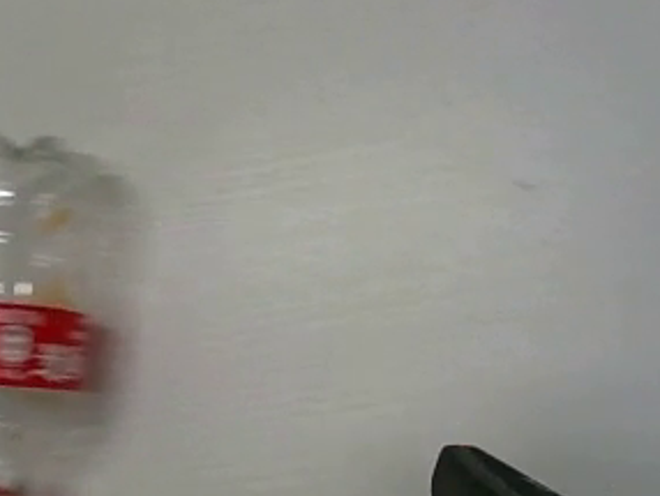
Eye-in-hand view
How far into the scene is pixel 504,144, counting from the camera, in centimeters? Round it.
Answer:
approx. 35cm
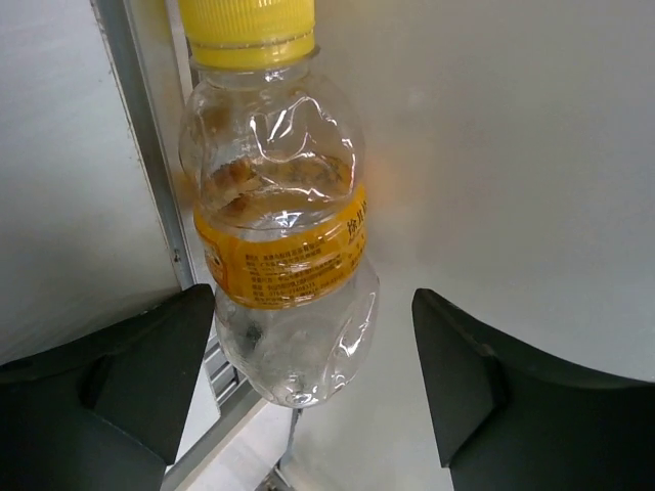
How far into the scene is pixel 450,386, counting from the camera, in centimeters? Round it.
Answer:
approx. 10cm
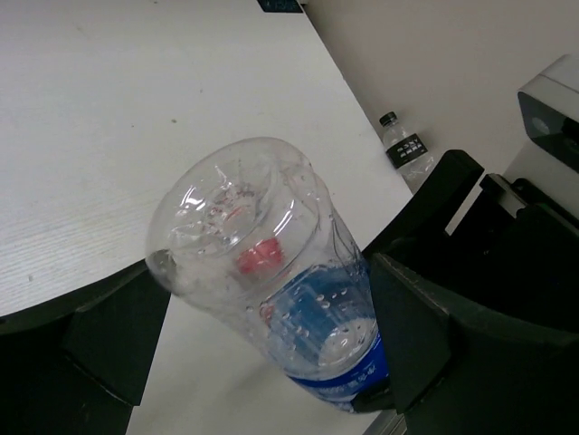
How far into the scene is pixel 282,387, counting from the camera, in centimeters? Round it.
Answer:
approx. 42cm
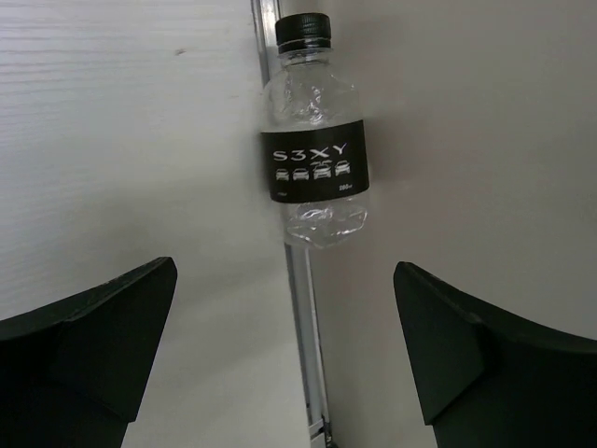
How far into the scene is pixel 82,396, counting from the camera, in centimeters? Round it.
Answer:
approx. 9cm
